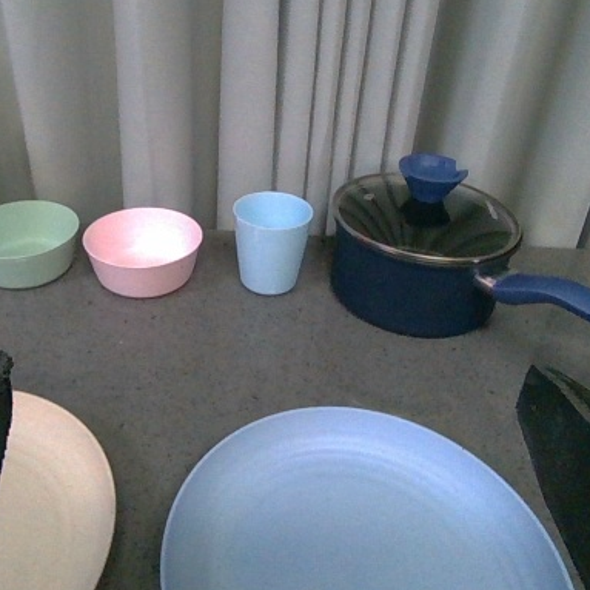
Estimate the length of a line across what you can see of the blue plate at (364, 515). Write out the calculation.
Actual span ≈ 21.5 cm
Opposite edges: (171, 506), (527, 506)
Apparent span = 527 - 171 = 356 px
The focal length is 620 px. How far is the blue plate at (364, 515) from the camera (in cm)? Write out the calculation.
Depth = focal length × actual span / apparent span = 620 × 21.5 / 356 = 37.4 cm
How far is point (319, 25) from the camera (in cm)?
58.2
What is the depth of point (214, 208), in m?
0.734
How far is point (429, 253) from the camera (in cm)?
50.9
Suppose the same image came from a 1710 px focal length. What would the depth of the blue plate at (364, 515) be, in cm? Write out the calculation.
Depth = focal length × actual span / apparent span = 1710 × 21.5 / 356 = 103.3 cm
